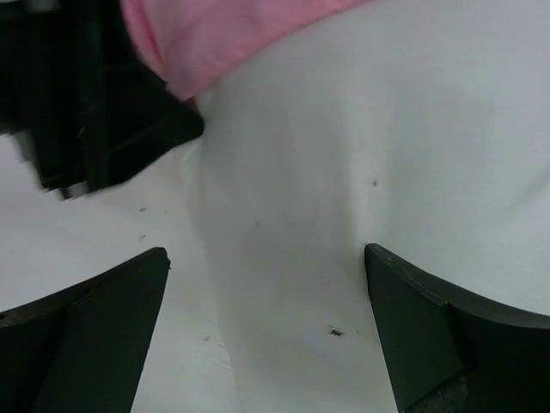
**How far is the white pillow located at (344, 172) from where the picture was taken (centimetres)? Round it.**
19

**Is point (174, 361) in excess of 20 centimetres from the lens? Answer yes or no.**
yes

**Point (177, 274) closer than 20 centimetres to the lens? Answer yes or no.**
no

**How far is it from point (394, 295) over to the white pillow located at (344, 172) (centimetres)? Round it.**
10

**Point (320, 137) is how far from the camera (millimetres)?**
199

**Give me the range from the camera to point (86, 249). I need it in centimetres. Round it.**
34

